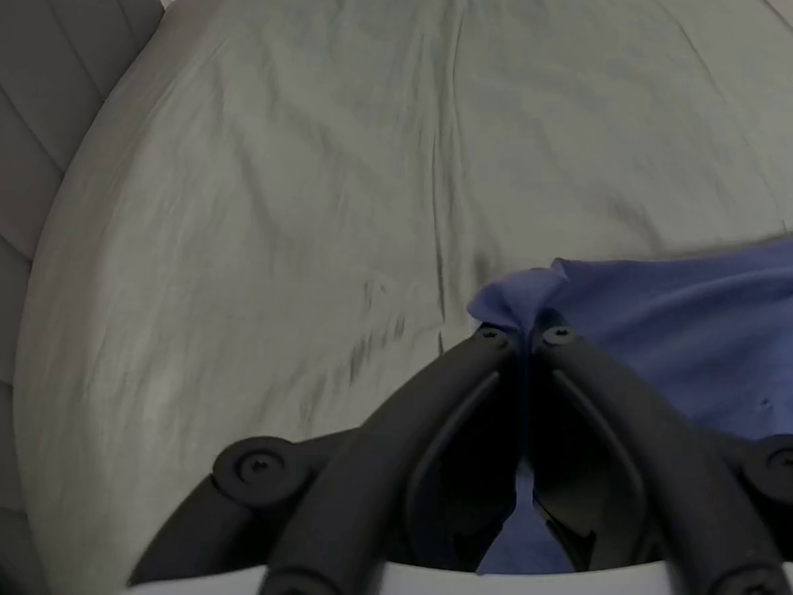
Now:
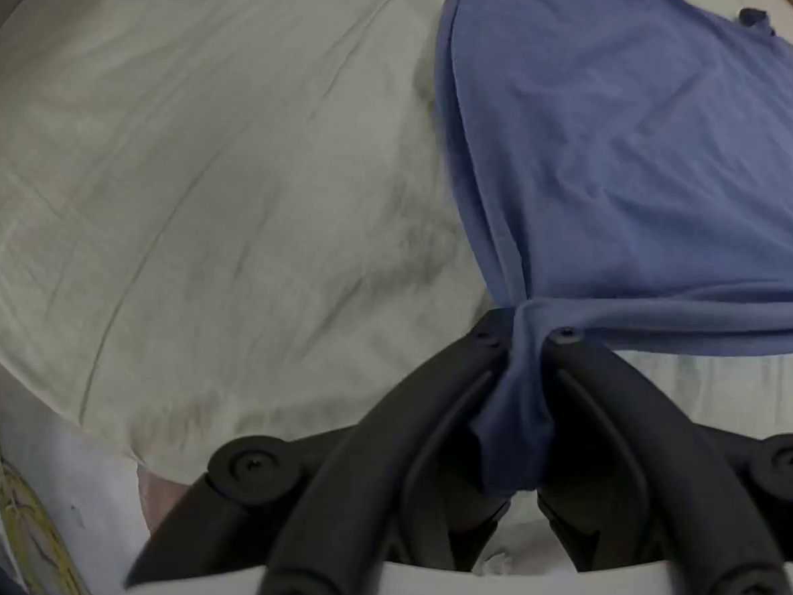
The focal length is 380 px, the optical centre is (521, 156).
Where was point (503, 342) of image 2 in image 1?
on the gripper
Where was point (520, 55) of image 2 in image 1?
hidden
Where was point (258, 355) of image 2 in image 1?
out of view
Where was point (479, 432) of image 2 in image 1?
on the gripper
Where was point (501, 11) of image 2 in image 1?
hidden
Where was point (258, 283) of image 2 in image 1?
out of view
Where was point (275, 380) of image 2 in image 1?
out of view
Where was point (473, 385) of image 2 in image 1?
on the gripper
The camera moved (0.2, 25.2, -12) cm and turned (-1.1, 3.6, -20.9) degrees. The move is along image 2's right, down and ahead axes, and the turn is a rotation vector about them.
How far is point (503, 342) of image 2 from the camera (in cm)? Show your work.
In image 1: it moves with the camera, so can't triangulate
Estimated depth: about 8.8 cm
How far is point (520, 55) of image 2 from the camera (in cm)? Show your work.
In image 1: hidden, so can't triangulate
Estimated depth: about 27.7 cm
